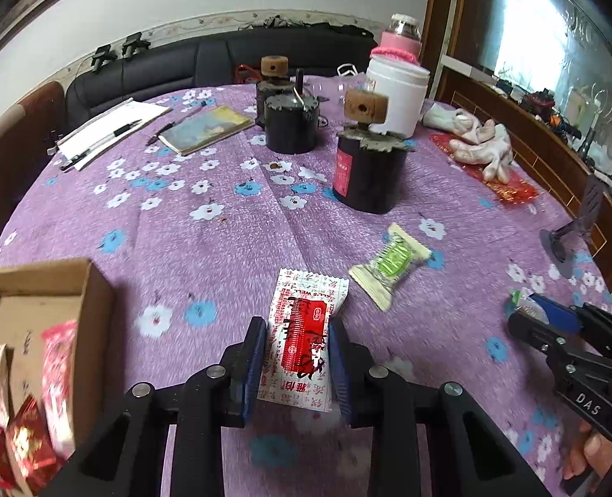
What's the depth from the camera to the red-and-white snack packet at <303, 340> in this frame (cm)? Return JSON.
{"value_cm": 10.8}

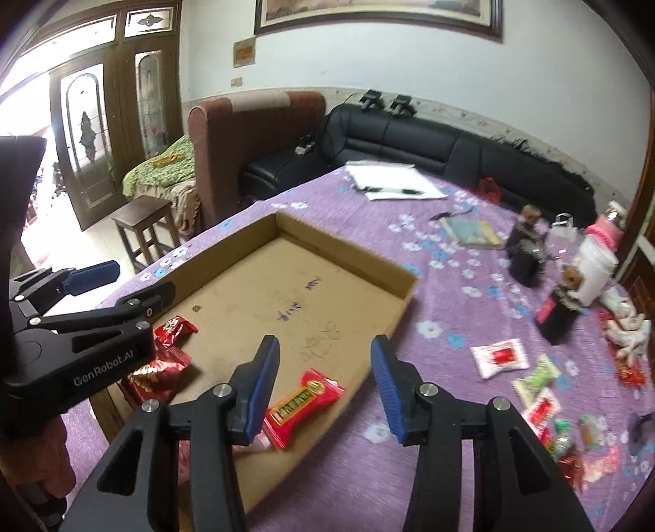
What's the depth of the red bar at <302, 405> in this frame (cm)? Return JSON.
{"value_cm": 16.2}

